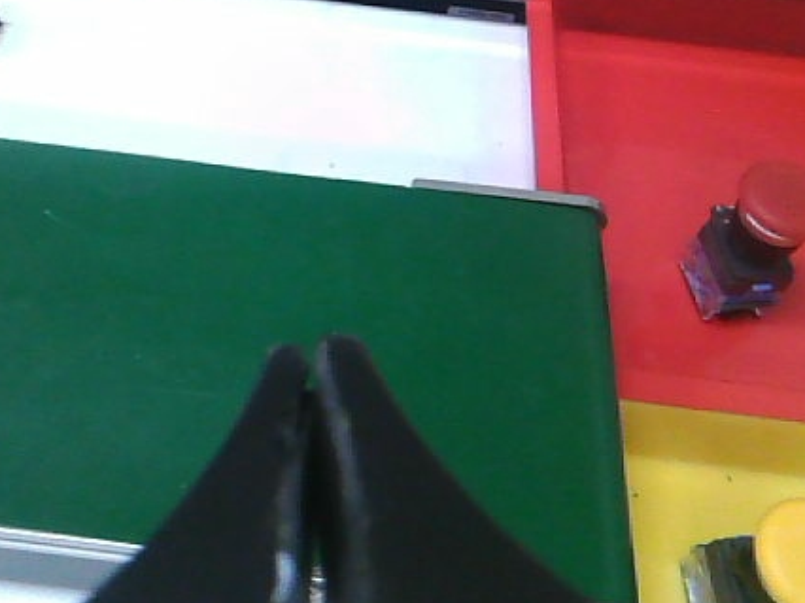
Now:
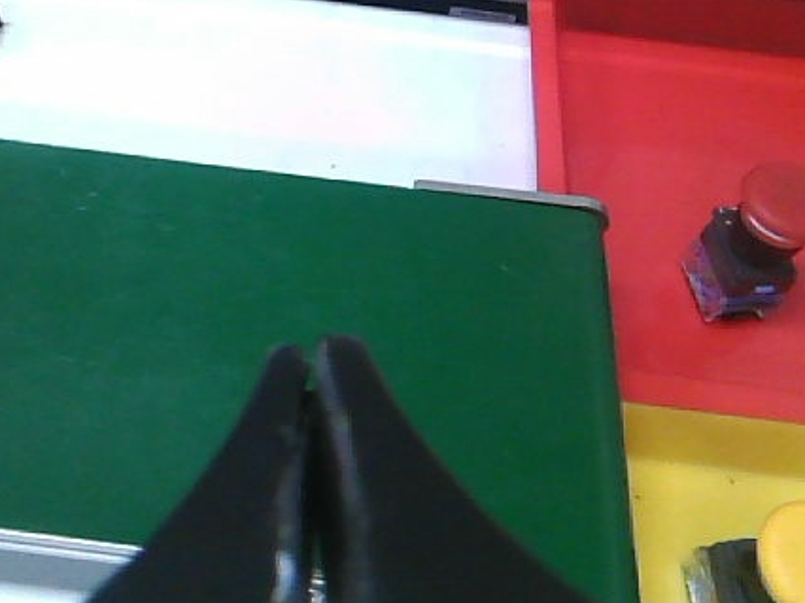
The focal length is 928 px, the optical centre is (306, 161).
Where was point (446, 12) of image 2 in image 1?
[445, 11]
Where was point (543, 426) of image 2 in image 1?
[541, 424]
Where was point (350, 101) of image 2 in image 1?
[349, 100]
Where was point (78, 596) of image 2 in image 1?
[80, 596]
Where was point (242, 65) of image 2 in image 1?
[241, 64]
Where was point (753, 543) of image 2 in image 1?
[750, 541]
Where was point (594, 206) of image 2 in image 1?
[592, 205]
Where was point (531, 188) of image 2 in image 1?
[530, 186]
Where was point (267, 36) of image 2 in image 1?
[266, 36]
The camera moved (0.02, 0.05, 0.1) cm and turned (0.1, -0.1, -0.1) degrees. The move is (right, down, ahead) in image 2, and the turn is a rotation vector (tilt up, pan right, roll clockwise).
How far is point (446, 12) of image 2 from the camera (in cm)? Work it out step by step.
In image 1: (445, 11)
Lens distortion: small
Corrected for the turn = (445, 11) rotated by (-0.1, 0.1, 0.1) degrees = (447, 13)
Shift in x = 447 − 446 = 1 px, too small to triangulate
Depth ≈ 53.8 cm
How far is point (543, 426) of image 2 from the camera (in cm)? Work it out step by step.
In image 1: (541, 424)
Lens distortion: small
Corrected for the turn = (541, 424) rotated by (-0.1, 0.1, 0.1) degrees = (542, 426)
Shift in x = 542 − 543 = -1 px, too small to triangulate
Depth ≈ 32.0 cm
